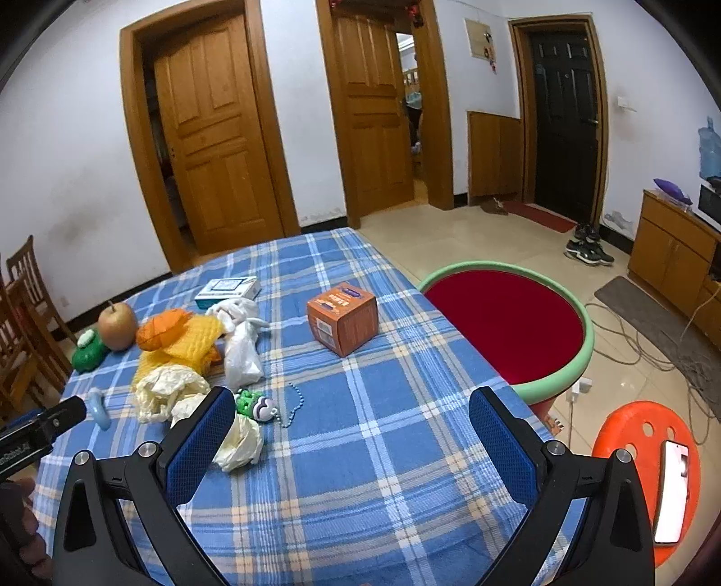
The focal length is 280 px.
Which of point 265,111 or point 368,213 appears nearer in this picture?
point 265,111

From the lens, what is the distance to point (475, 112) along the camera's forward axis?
1763mm

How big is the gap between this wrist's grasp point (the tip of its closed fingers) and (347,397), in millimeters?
95

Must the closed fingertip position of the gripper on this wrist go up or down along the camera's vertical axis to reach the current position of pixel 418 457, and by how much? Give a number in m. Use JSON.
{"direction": "down", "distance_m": 0.065}

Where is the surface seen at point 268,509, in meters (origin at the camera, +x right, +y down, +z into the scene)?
(-0.057, 0.133, 0.143)

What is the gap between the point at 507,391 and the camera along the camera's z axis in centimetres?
19.5

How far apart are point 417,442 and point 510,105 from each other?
2.966 m

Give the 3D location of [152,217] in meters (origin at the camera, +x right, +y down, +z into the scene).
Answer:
(-1.345, -0.603, 1.425)

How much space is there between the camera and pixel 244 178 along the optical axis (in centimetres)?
177.4

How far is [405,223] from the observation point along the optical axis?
203.9cm

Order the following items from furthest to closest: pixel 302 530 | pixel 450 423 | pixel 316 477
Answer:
pixel 450 423
pixel 316 477
pixel 302 530

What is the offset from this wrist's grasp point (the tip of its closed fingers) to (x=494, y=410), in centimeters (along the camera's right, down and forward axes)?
(4.9, 0.0, -4.4)

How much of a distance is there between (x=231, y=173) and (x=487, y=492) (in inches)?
86.21

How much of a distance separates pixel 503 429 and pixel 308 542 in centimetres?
13.8

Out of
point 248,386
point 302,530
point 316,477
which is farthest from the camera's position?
point 248,386

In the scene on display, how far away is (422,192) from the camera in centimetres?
272.1

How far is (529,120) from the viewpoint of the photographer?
1.824 m

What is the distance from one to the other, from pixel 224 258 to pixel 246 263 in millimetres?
72

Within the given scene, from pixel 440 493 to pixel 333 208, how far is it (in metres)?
1.957

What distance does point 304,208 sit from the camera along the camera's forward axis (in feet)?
5.992

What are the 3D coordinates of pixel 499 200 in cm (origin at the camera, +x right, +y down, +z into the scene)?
(142.5, -105.7, 232.3)

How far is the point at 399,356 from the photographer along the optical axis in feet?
0.805

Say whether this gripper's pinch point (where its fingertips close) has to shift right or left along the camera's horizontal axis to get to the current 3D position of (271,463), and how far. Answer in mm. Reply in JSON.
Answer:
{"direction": "left", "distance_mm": 61}

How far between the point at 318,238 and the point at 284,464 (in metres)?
0.391

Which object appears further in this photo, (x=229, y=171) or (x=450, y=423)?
(x=229, y=171)

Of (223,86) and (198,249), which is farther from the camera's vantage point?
(198,249)

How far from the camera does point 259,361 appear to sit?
243 mm
